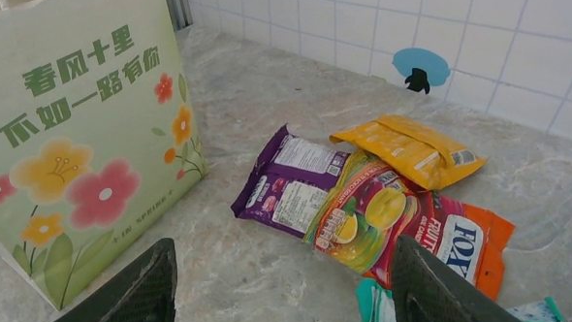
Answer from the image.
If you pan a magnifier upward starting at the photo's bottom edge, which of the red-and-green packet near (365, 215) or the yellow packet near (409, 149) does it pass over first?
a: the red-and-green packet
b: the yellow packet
a
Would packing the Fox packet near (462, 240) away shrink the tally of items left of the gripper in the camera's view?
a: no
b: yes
a
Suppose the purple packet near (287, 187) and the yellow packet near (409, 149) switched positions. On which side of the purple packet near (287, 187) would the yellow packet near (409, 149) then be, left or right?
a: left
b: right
a
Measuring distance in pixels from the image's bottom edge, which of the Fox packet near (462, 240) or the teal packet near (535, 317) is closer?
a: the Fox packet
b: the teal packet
b
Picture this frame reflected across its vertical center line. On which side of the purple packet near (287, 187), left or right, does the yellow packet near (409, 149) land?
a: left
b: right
a
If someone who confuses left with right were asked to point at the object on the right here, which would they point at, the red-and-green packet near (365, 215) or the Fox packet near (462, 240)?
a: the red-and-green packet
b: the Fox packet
a
